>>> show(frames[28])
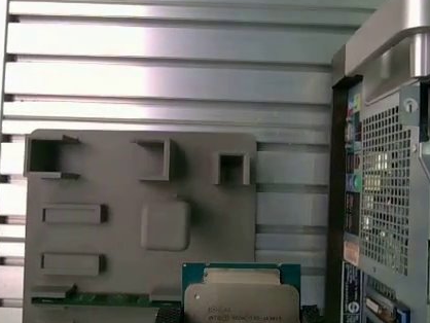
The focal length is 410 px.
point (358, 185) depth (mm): 346
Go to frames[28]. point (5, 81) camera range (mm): 405
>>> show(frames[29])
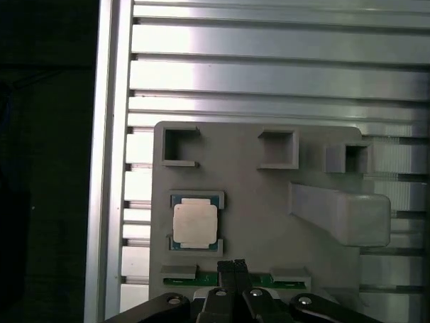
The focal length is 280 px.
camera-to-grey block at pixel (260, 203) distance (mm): 293
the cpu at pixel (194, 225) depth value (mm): 277
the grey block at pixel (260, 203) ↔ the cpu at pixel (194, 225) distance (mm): 71
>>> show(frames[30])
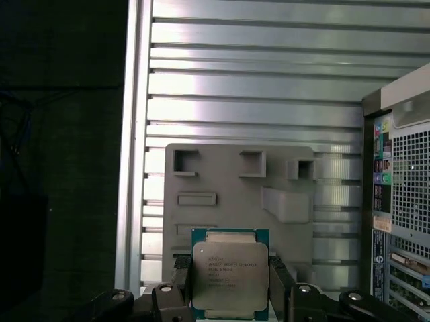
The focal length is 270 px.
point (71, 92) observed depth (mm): 1213
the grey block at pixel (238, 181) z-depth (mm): 391
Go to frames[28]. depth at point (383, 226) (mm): 289
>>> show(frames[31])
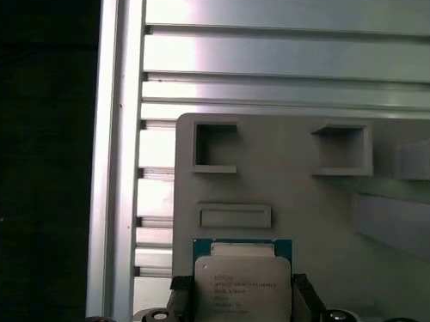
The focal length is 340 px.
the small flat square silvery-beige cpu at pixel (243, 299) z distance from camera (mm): 149
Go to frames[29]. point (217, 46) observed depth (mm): 305
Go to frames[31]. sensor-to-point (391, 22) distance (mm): 280
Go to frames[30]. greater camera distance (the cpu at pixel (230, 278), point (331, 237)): point (331, 237)
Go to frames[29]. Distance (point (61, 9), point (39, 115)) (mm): 451
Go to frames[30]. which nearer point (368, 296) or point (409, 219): point (368, 296)
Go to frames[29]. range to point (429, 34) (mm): 303
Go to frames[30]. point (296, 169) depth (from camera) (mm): 352
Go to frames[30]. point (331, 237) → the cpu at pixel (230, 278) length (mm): 301
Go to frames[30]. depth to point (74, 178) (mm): 1238
